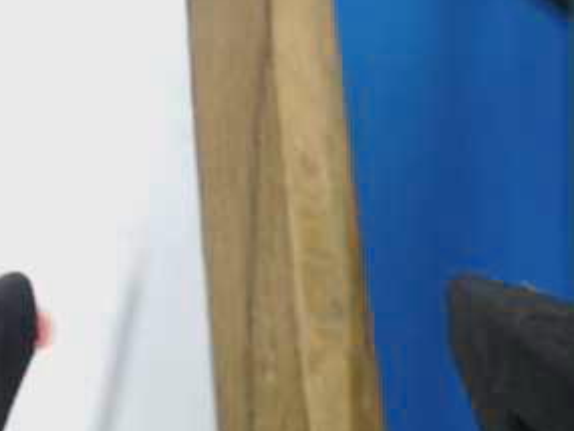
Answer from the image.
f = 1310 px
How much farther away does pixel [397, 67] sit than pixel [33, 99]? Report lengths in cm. 14.0
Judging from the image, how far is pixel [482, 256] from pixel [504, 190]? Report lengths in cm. 4.6
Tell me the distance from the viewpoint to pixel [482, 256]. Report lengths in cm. 55.0
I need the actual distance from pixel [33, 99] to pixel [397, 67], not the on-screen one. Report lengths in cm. 19.6
